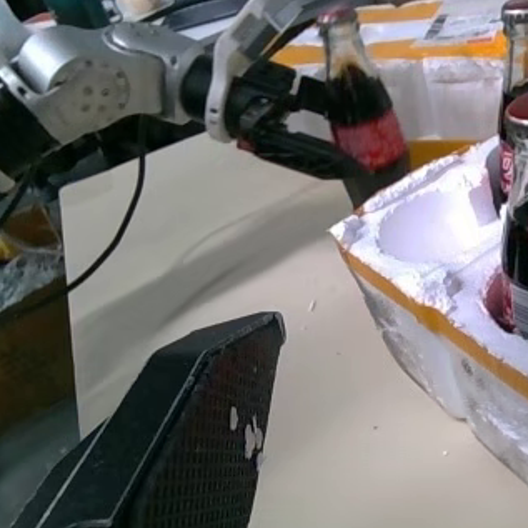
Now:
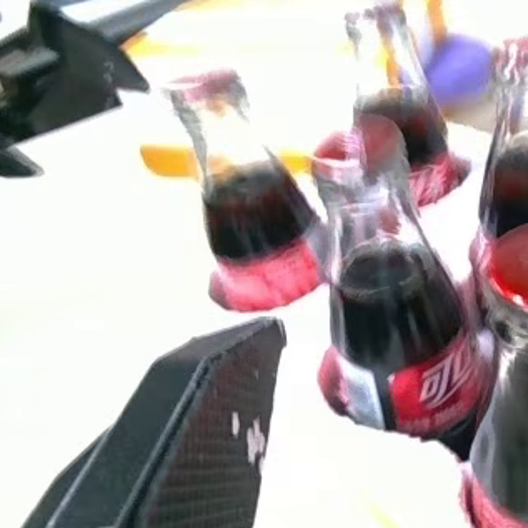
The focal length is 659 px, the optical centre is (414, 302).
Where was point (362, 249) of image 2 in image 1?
out of view
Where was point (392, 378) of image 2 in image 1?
out of view
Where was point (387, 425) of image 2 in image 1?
out of view
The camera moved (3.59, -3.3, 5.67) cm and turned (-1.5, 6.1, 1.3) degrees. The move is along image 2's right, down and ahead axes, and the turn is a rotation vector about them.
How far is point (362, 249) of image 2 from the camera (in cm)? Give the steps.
In image 1: out of view, so can't triangulate
Depth by eye ≈ 19.9 cm
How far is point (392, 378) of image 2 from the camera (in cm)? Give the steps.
In image 1: out of view, so can't triangulate
Depth by eye ≈ 21.2 cm
